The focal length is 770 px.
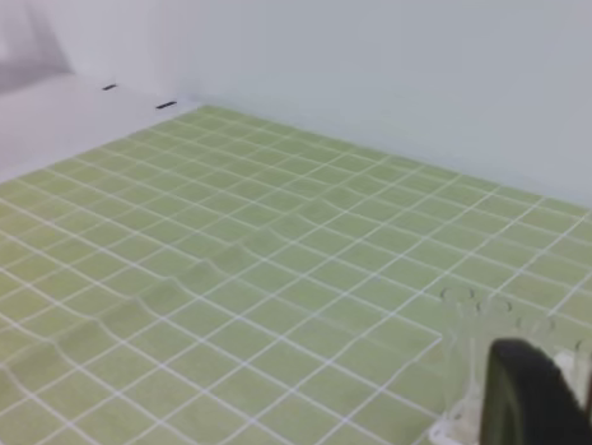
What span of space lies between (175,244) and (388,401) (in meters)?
0.288

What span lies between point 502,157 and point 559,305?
236 mm

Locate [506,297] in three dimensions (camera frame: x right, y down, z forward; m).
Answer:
(0.167, 0.060, 0.620)

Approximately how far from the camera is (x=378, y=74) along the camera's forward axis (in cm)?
86.9

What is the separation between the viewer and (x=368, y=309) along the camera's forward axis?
2.012 ft

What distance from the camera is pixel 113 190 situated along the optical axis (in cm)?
83.5

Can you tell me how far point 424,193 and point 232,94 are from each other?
0.354m

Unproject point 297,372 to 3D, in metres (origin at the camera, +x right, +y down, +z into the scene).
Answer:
(0.001, 0.106, 0.546)

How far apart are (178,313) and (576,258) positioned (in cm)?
34.0

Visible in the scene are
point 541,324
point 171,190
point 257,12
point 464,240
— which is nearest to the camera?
point 541,324

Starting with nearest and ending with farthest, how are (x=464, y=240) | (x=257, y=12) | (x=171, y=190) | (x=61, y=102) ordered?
(x=464, y=240)
(x=171, y=190)
(x=257, y=12)
(x=61, y=102)

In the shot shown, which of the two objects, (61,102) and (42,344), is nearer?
(42,344)

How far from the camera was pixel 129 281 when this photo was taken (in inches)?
26.28

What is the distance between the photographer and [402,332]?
58.3 centimetres

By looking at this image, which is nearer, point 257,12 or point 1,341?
point 1,341

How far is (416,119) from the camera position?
858 mm

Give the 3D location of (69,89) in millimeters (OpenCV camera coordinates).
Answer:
(-342, -199, 1172)

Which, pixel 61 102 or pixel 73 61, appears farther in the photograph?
pixel 73 61

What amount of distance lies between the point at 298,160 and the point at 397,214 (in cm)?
17.6

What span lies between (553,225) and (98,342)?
1.380 feet

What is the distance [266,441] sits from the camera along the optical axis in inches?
19.16

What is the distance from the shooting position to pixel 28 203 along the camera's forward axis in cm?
81.7

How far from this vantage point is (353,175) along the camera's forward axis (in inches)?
33.22
